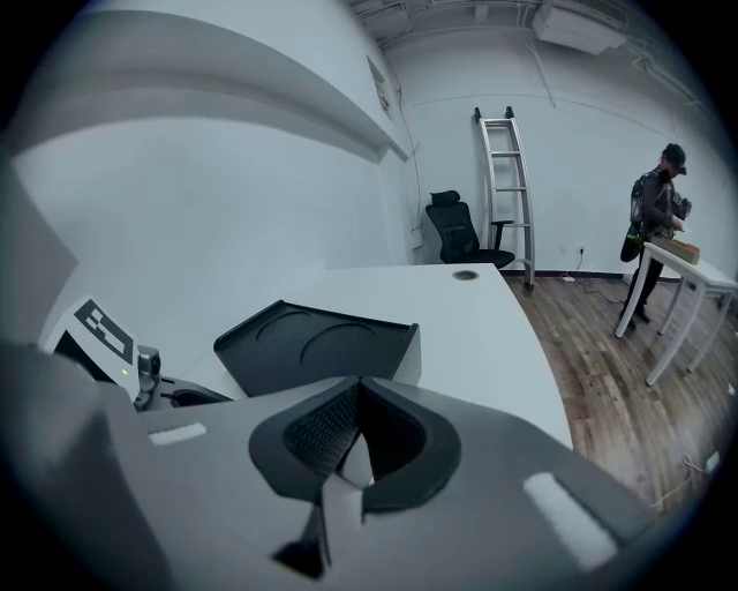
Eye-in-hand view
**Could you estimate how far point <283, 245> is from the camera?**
0.521 metres

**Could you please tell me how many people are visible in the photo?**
There is one person visible.

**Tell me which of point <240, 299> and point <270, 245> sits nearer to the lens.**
point <240, 299>

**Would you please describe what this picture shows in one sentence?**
A fisheye view over a gripper shows a white table with a black tray-like object on it, in a white-walled room with a black office chair, a metal ladder and a person in a cap standing by another white table.

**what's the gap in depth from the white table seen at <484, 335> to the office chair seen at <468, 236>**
1.427 metres

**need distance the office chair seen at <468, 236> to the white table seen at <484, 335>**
1.823 metres

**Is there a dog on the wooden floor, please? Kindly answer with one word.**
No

